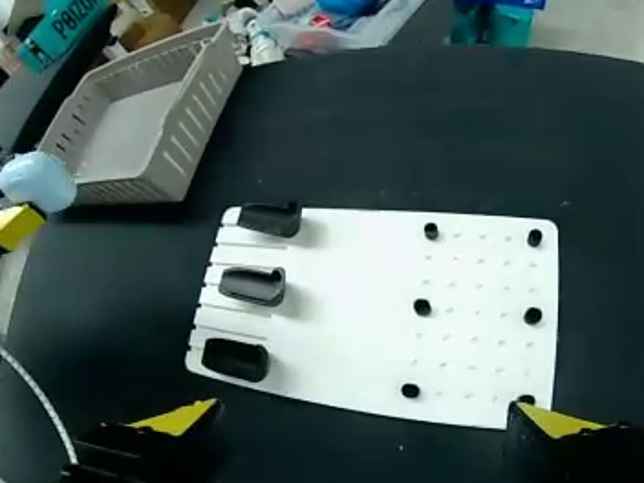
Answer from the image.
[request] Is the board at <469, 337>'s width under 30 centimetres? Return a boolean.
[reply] True
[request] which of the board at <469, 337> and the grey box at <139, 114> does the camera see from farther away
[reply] The grey box
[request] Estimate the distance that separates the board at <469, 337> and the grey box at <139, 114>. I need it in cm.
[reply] 56.9 centimetres
